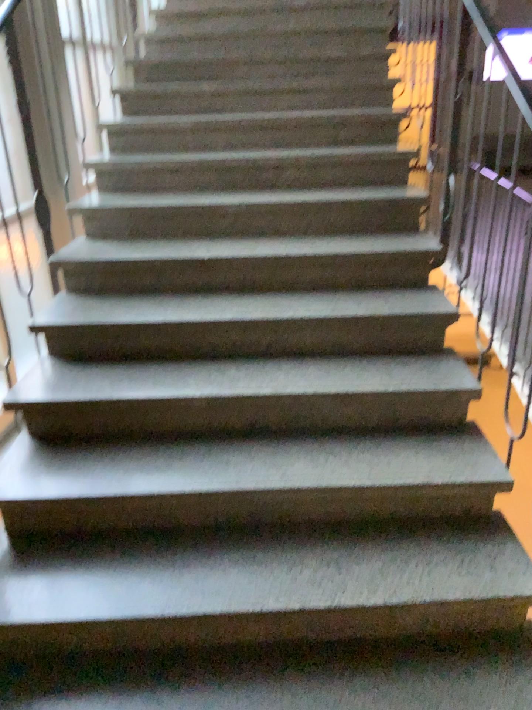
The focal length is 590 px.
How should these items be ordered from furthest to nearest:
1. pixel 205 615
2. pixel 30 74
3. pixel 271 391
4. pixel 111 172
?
pixel 30 74, pixel 111 172, pixel 271 391, pixel 205 615

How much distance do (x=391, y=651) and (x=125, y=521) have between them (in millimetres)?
852

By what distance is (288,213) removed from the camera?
269 centimetres

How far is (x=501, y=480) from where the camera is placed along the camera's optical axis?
1819 mm

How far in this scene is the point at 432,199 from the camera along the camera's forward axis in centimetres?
252

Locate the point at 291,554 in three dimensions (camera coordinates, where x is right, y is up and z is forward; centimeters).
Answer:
(8, -60, 173)

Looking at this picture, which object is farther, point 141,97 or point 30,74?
point 141,97

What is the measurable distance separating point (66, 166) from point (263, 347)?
1.83 metres

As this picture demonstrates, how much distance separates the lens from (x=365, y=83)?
3217 mm

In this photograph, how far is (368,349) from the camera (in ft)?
7.45

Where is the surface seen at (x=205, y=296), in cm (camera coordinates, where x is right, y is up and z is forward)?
(-25, 21, 244)

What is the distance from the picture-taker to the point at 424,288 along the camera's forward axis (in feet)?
8.03

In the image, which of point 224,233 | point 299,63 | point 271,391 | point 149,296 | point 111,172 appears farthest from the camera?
point 299,63

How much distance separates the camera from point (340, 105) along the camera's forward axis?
3129mm

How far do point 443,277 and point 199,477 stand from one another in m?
1.28

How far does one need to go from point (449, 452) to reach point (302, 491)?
0.50m

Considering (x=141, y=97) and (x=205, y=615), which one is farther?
(x=141, y=97)

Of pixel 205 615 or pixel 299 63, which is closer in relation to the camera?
pixel 205 615

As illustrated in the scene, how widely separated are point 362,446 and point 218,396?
507 millimetres

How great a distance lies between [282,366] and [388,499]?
2.01 ft

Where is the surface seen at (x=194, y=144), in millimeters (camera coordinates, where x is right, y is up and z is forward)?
(-372, 1066, 3123)

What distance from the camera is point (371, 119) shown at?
10.0ft

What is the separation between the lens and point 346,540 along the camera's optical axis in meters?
1.77
